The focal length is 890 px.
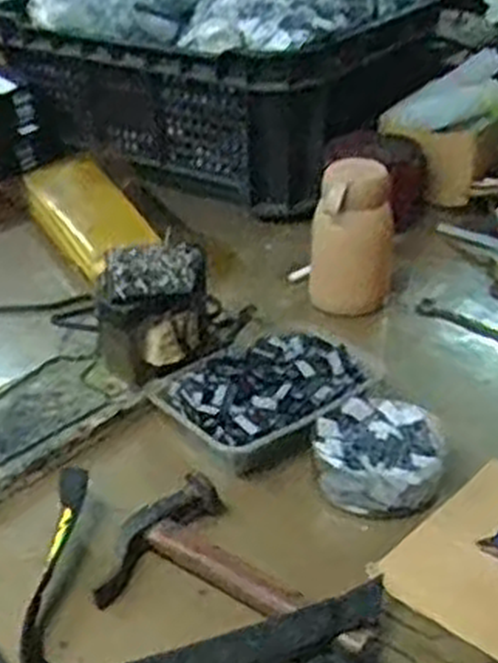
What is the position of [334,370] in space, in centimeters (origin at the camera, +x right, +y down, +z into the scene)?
(7.1, 3.3, 74.4)

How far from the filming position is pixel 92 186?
3.462 feet

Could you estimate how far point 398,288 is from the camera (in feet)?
2.94

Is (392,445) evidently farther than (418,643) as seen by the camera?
Yes

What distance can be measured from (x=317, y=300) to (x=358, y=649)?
451 millimetres

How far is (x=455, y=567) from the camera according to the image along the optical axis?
1.918 ft

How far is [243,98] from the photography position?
1051 millimetres

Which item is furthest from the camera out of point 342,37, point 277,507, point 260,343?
point 342,37

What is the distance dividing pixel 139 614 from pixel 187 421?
17.3cm

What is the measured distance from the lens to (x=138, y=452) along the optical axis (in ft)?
2.28

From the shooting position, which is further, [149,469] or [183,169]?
[183,169]

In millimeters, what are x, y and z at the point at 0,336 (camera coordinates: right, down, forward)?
(-244, 5, 865)

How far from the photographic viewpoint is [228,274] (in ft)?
3.08

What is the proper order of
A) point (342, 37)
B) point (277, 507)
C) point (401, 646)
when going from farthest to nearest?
point (342, 37) → point (277, 507) → point (401, 646)

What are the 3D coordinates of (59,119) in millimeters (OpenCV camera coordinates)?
(-259, -285, 1237)

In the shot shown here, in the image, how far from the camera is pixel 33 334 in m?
0.87

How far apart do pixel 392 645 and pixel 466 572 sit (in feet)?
0.27

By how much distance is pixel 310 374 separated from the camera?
73.5 centimetres

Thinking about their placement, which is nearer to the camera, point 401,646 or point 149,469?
point 401,646

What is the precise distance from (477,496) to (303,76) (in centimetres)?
54.5

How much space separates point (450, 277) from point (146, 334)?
0.36 metres

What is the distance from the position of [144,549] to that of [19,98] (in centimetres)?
78.9

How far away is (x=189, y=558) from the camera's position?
0.58 meters
